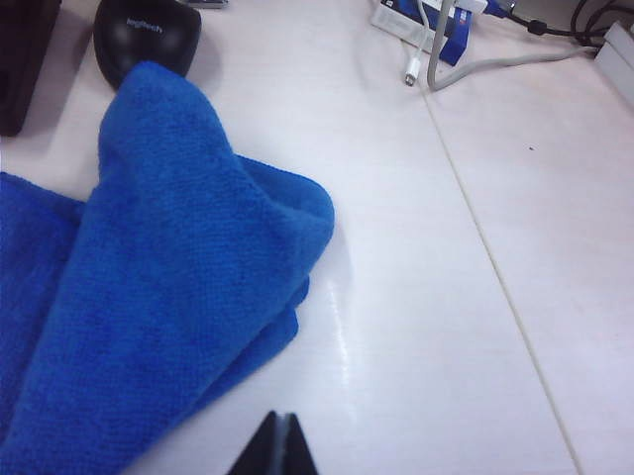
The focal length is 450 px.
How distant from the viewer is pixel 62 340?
152 millimetres

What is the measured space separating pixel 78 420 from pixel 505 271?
24.8cm

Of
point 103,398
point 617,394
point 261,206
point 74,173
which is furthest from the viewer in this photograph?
point 617,394

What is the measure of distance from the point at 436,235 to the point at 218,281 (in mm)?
173

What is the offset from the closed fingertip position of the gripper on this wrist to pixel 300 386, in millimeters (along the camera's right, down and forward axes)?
(-2, 28, 106)

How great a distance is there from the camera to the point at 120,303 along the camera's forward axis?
6.40 inches

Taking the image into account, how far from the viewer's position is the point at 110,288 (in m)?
0.17

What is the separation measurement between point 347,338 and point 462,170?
0.611 ft

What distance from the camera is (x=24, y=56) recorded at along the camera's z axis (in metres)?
0.23

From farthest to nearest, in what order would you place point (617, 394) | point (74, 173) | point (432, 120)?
point (432, 120) > point (617, 394) > point (74, 173)

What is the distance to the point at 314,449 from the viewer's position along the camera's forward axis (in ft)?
0.61

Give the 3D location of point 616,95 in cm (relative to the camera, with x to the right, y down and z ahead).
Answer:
(36.2, -17.8, 56.1)

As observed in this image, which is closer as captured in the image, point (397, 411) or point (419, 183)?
point (397, 411)

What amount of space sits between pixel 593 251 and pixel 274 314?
26.9 cm

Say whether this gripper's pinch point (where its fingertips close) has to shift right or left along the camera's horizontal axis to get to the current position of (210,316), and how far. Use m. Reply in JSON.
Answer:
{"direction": "left", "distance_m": 0.032}

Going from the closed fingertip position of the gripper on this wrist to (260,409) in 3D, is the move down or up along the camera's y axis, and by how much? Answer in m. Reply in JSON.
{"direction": "down", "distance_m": 0.034}

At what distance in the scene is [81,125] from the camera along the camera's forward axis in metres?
0.25

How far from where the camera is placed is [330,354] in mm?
215

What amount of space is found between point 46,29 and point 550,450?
359mm

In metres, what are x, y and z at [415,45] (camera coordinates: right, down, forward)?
(0.091, -0.195, 0.455)

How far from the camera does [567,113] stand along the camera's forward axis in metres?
0.48

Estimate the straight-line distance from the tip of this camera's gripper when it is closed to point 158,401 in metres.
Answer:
0.08

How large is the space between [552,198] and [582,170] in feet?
0.25

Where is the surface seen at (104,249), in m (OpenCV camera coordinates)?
(-0.084, 0.004, 0.171)

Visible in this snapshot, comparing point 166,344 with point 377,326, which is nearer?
point 166,344

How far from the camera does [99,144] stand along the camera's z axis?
0.651 feet
